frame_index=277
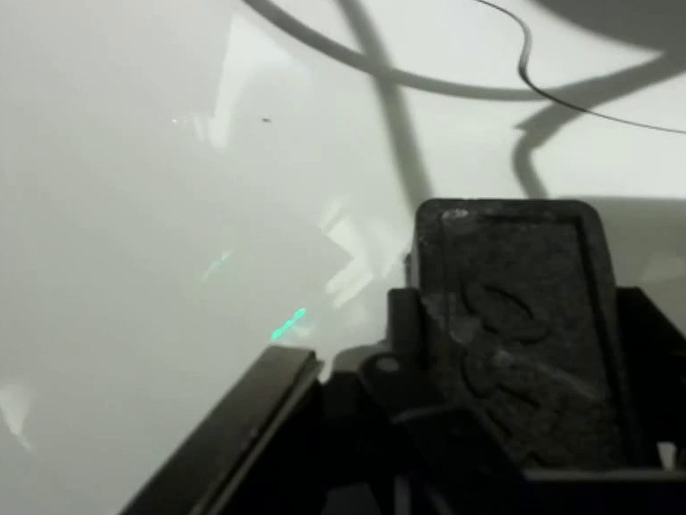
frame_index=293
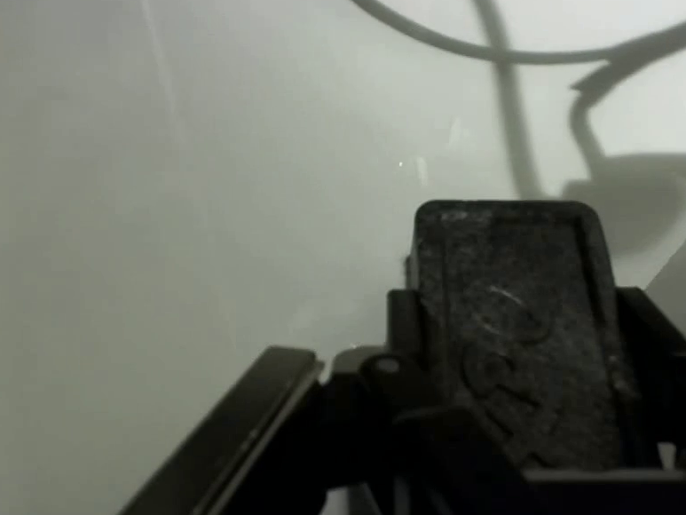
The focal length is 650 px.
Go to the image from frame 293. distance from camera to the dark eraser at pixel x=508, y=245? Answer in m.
Roughly 0.159 m.
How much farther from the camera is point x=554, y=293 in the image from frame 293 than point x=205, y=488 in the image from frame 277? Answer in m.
0.059 m.
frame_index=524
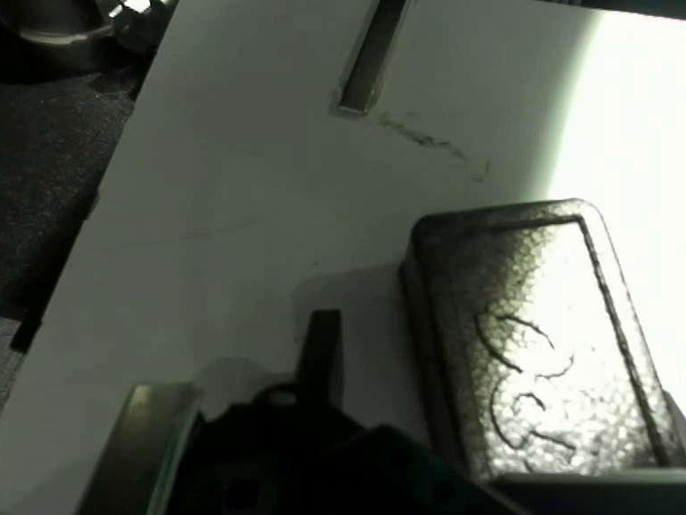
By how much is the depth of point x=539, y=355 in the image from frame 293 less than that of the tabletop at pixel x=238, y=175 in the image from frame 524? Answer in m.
0.071 m.
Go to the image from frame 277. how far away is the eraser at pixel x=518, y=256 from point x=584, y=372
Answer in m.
Roughly 0.034 m.
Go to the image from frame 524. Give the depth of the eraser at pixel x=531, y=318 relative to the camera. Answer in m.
Roughly 0.148 m.
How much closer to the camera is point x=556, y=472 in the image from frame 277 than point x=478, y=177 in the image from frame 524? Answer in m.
0.108 m.
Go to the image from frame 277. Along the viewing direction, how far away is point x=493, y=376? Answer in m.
Roughly 0.138 m.
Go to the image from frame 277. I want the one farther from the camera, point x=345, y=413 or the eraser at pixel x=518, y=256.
The eraser at pixel x=518, y=256.
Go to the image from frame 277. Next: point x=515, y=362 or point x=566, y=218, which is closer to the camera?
Point x=515, y=362.
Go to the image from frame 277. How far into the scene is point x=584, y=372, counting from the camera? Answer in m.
Roughly 0.138 m.
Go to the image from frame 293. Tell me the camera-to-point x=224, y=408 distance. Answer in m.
Roughly 0.110 m.
